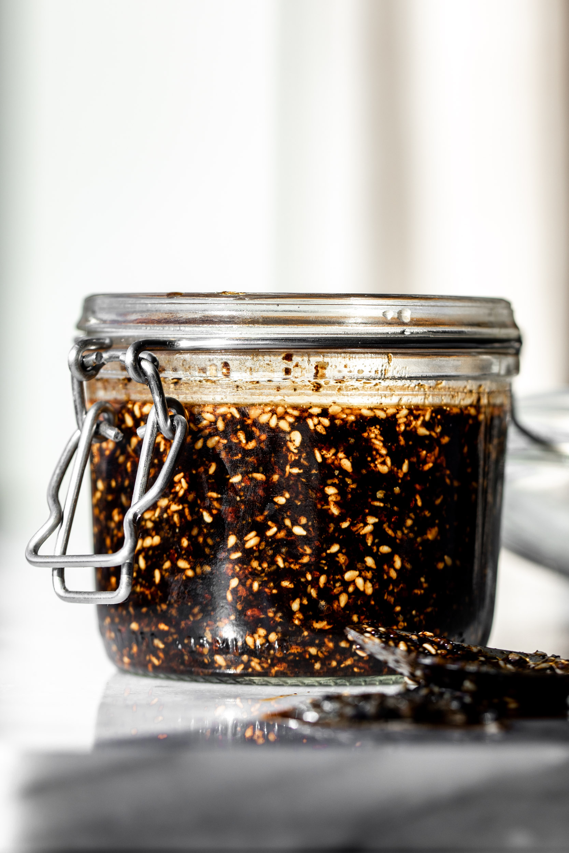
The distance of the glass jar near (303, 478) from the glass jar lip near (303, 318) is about 36 millimeters.
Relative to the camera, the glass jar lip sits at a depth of 349 millimeters.
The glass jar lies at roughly 347 millimeters from the camera.
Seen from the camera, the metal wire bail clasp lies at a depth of 339 millimeters.
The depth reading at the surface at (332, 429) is 348 millimeters.
